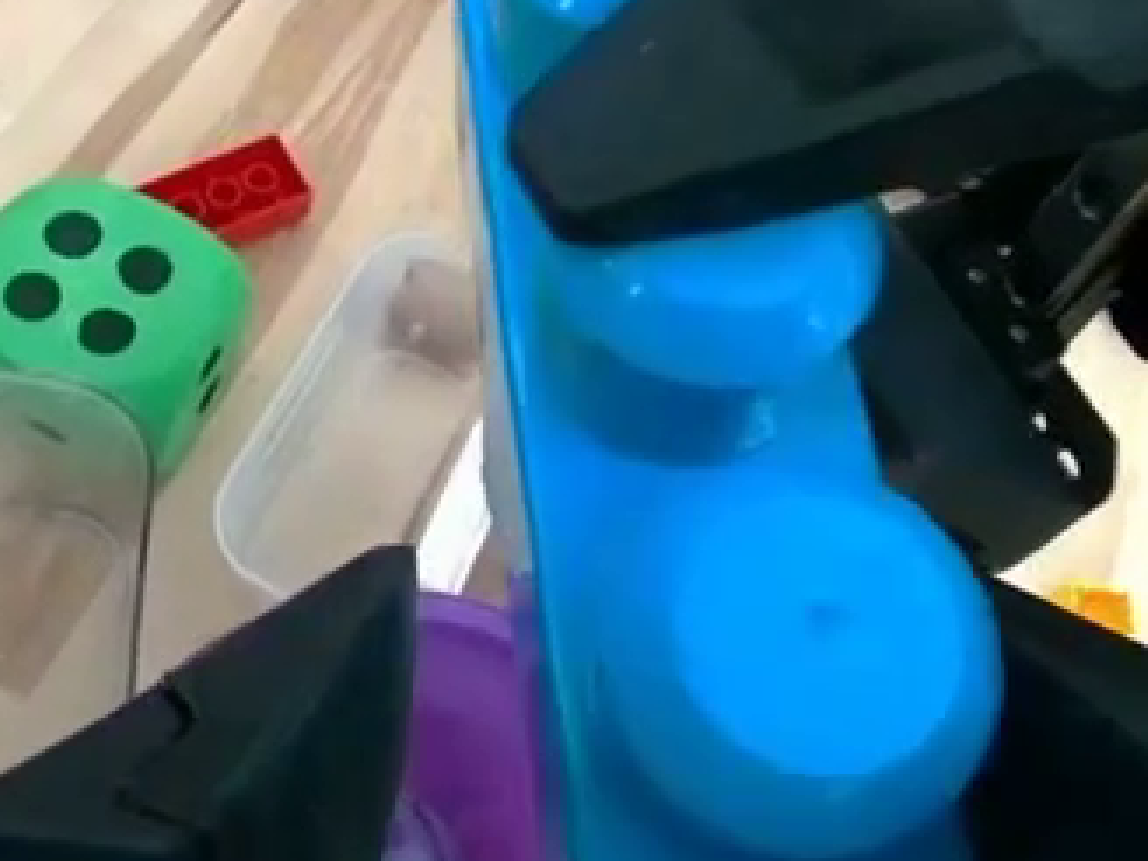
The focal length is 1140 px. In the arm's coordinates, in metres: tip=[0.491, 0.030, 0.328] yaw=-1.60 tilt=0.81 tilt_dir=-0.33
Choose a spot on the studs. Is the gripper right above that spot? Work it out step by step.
Studs: pixel (799, 607)
Going straight down, the gripper lands at: (666, 596)
Offset right in the image ≈ -0.006 m (as if seen from straight overhead; perspective puts the point's pixel right of the landing spot)
Offset up in the image ≈ -0.009 m
Image right, in the arm's axes = (cos(yaw), sin(yaw)) = (cos(-1.60), sin(-1.60)) = (-0.029, -1.000)
Image up, in the arm's axes = (-sin(yaw), cos(yaw)) = (1.000, -0.029)
Move = offset right * image right + offset up * image up = -0.006 * (-0.029, -1.000) + (-0.009) * (1.000, -0.029) = (-0.009, 0.006) m
Goal = tip + move = (0.491, 0.030) + (-0.009, 0.006) = (0.482, 0.036) m
Length of the move = sqrt((-0.009)^2 + 0.006^2) = 0.011 m
Lined up (within 0.02 m)? 0.011 < 0.02, so yes
